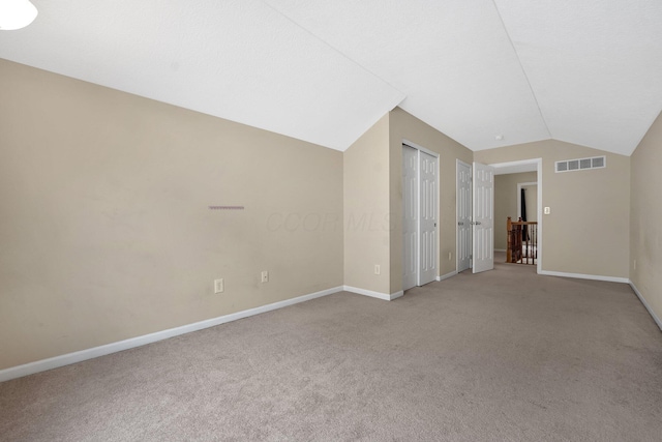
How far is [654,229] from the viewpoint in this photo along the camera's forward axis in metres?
2.99

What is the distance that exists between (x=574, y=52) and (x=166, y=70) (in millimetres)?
3126

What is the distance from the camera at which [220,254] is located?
290 cm

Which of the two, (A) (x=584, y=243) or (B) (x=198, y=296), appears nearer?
(B) (x=198, y=296)

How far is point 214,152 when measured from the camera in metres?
2.86

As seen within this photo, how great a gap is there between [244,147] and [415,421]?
2.72 meters

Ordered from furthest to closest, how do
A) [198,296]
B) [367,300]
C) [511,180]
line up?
[511,180] > [367,300] > [198,296]

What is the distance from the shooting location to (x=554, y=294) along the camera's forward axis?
155 inches

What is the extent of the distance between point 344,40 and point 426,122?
237cm

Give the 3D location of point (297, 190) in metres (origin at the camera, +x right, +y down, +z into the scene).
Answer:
(-0.40, -0.36, 3.59)

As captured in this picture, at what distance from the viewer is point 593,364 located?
2.06m

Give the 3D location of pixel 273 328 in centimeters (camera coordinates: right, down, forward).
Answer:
(-53, 100, 278)

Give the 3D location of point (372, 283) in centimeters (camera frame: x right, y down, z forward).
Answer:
(54, 80, 387)

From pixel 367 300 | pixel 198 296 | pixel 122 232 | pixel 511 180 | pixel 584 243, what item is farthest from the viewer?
pixel 511 180

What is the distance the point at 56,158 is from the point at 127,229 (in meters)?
0.64

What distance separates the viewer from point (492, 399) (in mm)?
1672

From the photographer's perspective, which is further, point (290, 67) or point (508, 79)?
point (508, 79)

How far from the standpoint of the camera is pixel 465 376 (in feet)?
6.30

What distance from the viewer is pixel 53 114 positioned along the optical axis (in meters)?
2.05

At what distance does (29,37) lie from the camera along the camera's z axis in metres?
1.82

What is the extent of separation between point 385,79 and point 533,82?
1503 millimetres

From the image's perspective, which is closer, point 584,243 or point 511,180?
point 584,243

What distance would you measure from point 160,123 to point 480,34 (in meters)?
2.76
